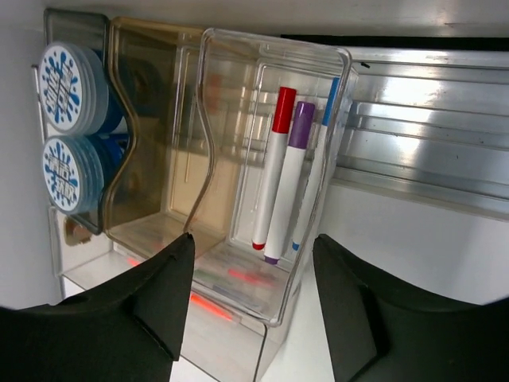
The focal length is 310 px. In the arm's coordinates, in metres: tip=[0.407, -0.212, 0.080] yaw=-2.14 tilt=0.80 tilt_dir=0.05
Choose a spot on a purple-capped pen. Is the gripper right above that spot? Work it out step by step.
Purple-capped pen: at (305, 111)
Going straight down, the gripper lands at: (314, 202)
Error right in the image ≈ -0.010 m
Error up in the image ≈ 0.061 m
Image right, in the arm's axes = (cos(yaw), sin(yaw)) = (cos(-2.14), sin(-2.14)) = (-0.539, -0.842)
Image up, in the arm's axes = (-sin(yaw), cos(yaw)) = (0.842, -0.539)
Move = error right × image right + error up × image up = -0.010 × (-0.539, -0.842) + 0.061 × (0.842, -0.539) = (0.057, -0.024) m
New position = tip + move = (0.407, -0.212) + (0.057, -0.024) = (0.464, -0.236) m
Length of the move = √(0.057² + (-0.024)²) = 0.062 m
Lined up (within 0.02 m)? 0.062 ≥ 0.02, so no
